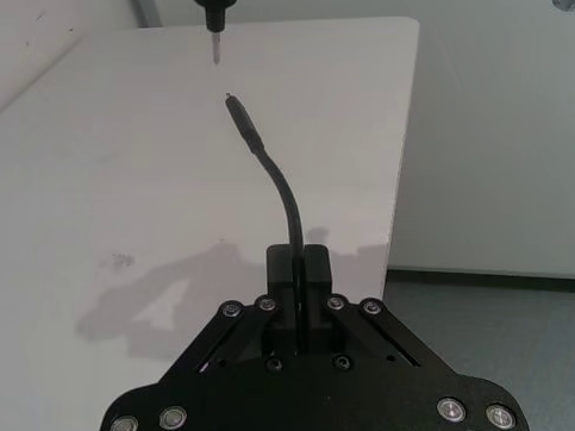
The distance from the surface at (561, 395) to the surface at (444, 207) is 48.5 centimetres.
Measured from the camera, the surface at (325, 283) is 15.9 centimetres away.
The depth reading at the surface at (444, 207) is 106.4 centimetres.
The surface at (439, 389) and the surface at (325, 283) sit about 5.8 centimetres from each other.
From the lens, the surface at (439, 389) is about 10.8 centimetres away.
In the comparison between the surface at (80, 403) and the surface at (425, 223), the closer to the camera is the surface at (80, 403).
